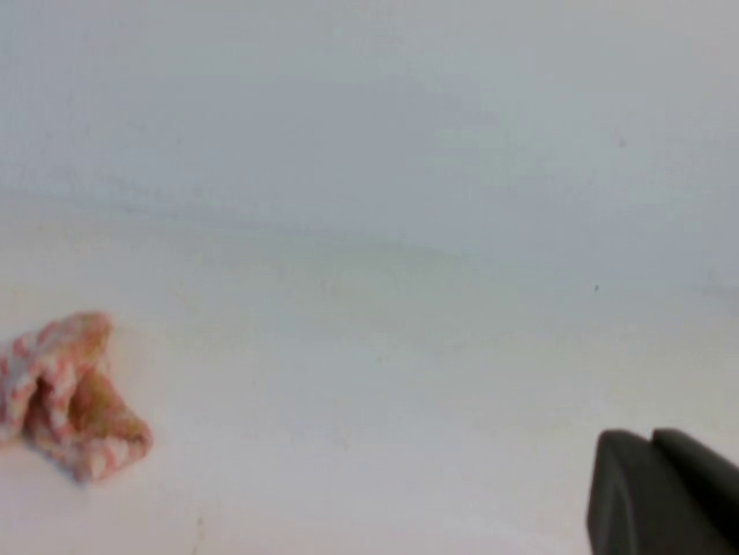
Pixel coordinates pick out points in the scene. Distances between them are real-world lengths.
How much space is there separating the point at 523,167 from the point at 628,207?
9.1 cm

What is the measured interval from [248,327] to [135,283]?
85 mm

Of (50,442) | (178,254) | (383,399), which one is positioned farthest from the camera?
(178,254)

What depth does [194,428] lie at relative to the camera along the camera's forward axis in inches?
14.07

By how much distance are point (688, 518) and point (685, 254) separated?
53.9 centimetres

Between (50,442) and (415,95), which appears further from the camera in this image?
(415,95)

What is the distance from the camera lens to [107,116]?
0.523 m

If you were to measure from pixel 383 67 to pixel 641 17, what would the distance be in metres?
0.178

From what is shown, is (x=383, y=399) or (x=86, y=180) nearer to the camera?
(x=383, y=399)

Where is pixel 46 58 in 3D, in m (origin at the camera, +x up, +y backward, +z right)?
(0.163, -0.504, -0.224)

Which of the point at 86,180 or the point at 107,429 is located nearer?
the point at 107,429

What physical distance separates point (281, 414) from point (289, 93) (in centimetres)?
25.4

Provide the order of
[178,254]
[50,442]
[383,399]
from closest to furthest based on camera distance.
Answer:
[50,442] < [383,399] < [178,254]

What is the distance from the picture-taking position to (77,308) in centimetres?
42.8

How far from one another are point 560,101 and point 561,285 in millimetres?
136

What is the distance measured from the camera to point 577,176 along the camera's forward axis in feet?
1.773

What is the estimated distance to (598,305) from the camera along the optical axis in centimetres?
51.6

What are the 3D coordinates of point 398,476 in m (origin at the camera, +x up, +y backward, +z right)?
(-0.096, -0.350, 0.019)

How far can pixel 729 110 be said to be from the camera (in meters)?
0.514

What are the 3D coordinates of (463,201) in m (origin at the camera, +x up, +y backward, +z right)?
(0.067, -0.554, 0.082)

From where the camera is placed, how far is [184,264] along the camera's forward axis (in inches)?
19.16

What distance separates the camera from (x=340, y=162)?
21.29 inches

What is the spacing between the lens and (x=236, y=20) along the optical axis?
489 millimetres
